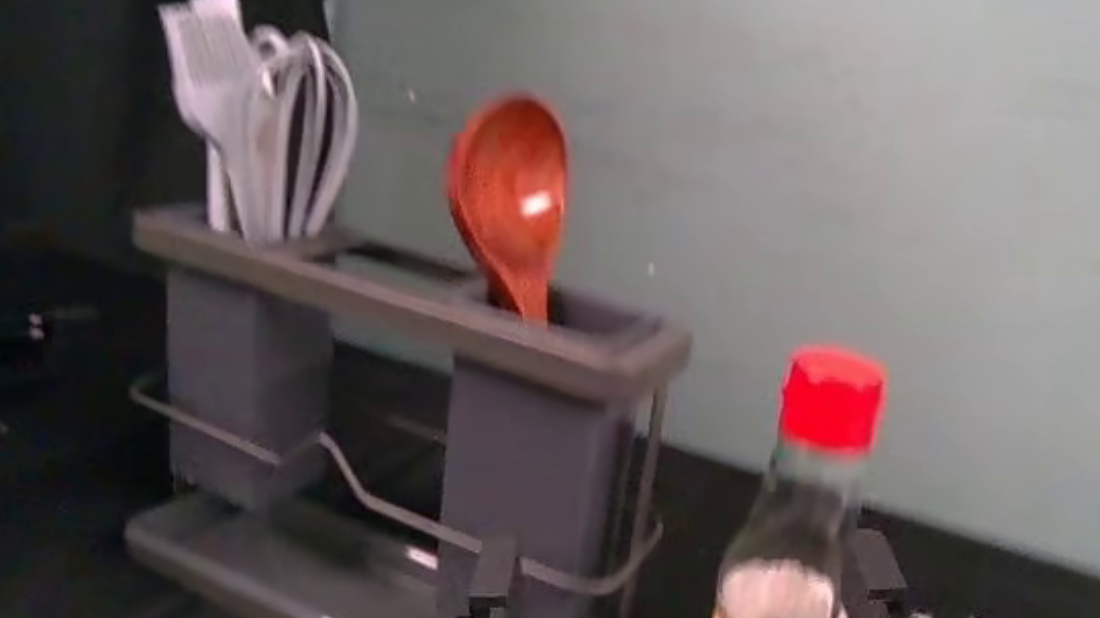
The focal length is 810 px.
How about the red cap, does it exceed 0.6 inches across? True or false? True.
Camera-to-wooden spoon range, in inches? Roughly 12 inches from the viewpoint.
